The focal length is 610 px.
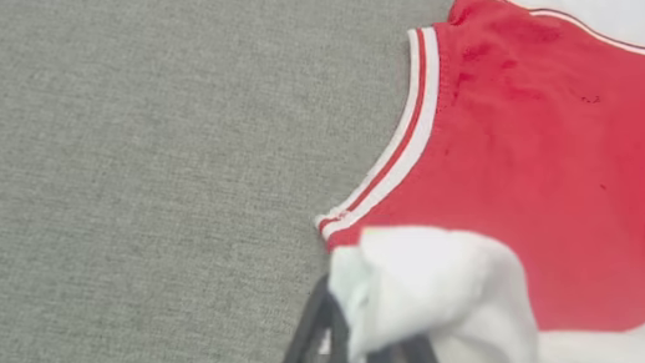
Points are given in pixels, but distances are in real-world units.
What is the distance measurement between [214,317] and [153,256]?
0.114 ft

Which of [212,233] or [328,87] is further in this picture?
[328,87]

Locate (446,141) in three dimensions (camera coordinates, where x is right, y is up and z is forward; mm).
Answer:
(61, 20, 298)

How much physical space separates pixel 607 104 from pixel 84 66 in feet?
0.892

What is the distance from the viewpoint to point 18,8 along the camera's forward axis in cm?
33.0

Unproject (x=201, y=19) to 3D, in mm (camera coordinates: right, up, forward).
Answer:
(-63, 85, 340)

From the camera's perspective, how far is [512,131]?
0.304 metres

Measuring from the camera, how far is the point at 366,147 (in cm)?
29.0

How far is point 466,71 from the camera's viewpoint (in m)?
0.329

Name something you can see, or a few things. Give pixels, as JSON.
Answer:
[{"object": "bunched white sleeve", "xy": [441, 308]}]

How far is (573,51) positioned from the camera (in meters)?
0.356

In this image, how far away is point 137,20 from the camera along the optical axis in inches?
13.13

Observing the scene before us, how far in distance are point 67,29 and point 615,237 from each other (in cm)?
28.2

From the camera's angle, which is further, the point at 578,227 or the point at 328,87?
the point at 328,87

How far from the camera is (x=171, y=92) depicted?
29.8cm

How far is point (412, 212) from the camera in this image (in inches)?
10.29

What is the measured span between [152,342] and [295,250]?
65 mm
